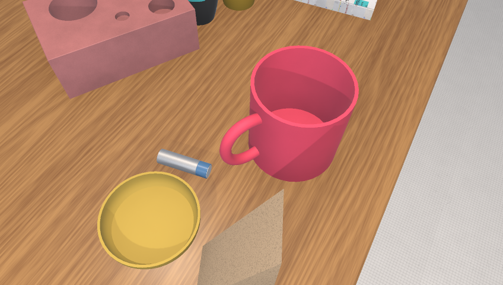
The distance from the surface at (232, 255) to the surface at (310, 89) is 7 inches.
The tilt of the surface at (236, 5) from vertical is 9 deg.
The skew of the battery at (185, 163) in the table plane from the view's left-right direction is 19 deg.
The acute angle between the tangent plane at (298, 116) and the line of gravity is 90 deg.
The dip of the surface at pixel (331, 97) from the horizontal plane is 90 deg.
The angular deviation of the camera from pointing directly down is 33 deg.
